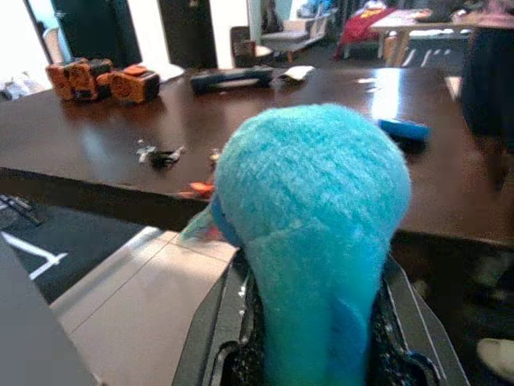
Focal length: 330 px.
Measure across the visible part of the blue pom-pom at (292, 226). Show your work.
True size ≈ 5.9 cm
Opposite edges: (265, 333), (324, 104)
Size in pixels = √((324 − 265)² + (333 − 104)²) = 236 px
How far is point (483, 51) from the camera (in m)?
0.872
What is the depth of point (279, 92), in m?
0.799
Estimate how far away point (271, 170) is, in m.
0.077
